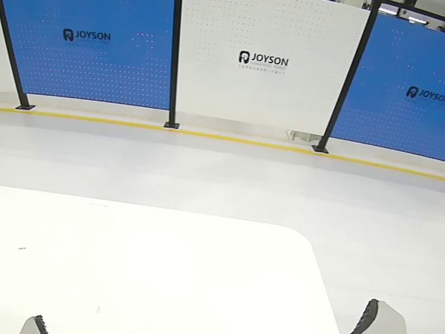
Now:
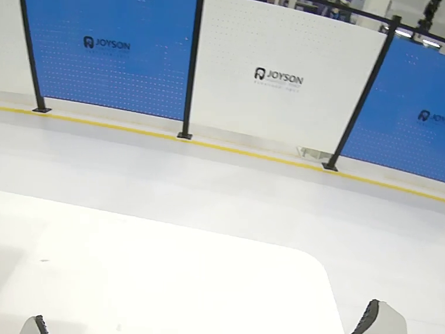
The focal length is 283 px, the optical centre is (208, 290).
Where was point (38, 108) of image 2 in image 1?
[21, 105]
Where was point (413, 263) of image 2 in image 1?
[407, 241]
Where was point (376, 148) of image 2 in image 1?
[366, 127]
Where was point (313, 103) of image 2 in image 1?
[300, 84]
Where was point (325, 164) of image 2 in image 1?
[315, 146]
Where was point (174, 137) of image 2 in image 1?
[161, 127]
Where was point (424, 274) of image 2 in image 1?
[418, 252]
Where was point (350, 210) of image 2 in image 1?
[342, 192]
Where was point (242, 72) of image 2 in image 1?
[226, 56]
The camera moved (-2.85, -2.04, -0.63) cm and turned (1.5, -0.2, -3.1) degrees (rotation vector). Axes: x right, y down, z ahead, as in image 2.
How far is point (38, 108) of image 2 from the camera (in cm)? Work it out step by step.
In image 1: (21, 105)
Lens distortion: too large to triangulate
Depth ~ 250.3 cm
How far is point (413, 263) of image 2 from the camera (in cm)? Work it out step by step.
In image 1: (407, 241)
Lens distortion: too large to triangulate
Depth ~ 176.6 cm
